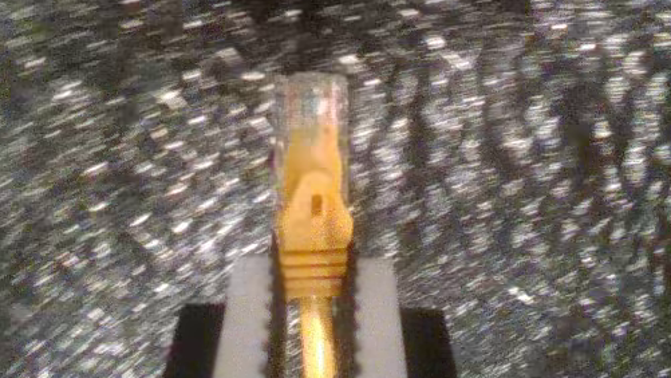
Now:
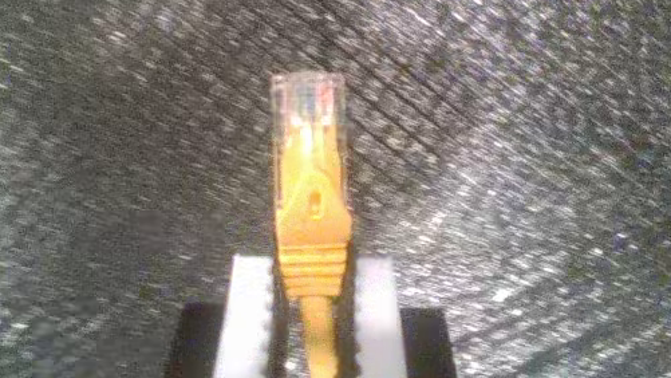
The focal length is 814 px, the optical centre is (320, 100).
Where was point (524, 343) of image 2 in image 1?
out of view
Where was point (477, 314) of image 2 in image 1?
out of view
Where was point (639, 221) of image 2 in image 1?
out of view
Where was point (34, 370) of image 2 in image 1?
out of view
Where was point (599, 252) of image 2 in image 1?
out of view
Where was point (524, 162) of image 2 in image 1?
out of view
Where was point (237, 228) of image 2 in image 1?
out of view
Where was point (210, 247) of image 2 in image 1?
out of view
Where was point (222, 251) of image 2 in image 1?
out of view
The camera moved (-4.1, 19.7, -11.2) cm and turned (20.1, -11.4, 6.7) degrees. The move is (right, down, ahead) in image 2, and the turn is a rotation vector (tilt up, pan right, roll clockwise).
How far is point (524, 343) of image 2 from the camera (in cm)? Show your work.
Match in image 1: out of view, so can't triangulate
Estimated depth ~ 30.7 cm
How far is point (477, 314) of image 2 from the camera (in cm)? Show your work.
Match in image 1: out of view, so can't triangulate
Estimated depth ~ 30.7 cm
